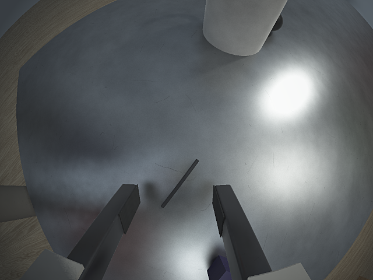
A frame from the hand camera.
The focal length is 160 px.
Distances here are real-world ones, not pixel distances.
Judging from the image, how far is point (170,12) from point (359,132)? Answer: 39 cm.
Judging from the image, how far is the block at (219,270) from point (109,124)? Answer: 18 cm.
Judging from the image, how far is point (287,86) from point (235,167)? Answer: 13 cm.
Judging from the image, how far is point (153,154) from point (116,182)? Answer: 5 cm.
If I'm looking through this camera, how far away is point (170,12)? Answer: 20 cm.
Tell me which of the block at (219,270) and point (359,132) is more distant from the lens. Answer: Point (359,132).
